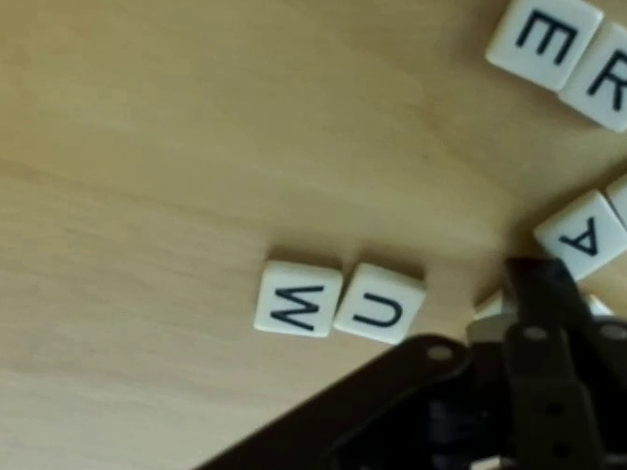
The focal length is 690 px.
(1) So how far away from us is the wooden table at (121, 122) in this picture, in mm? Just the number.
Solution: 148
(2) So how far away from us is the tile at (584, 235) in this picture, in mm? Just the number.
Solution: 158
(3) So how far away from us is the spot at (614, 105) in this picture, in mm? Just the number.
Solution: 141
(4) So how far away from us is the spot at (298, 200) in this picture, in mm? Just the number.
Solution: 157
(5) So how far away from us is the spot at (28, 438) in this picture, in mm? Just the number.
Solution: 193
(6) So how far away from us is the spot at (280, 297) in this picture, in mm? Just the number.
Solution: 166
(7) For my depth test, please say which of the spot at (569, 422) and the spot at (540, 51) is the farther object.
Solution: spot at (540, 51)
